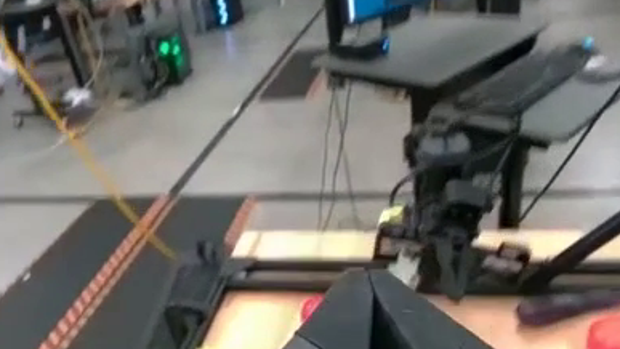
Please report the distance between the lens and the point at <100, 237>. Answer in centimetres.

280.5 centimetres

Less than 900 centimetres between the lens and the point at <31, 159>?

yep

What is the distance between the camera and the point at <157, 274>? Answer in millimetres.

2430 millimetres

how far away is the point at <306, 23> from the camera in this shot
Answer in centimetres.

624.0 centimetres

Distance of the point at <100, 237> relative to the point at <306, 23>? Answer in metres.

4.184 metres

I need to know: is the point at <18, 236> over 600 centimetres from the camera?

nope

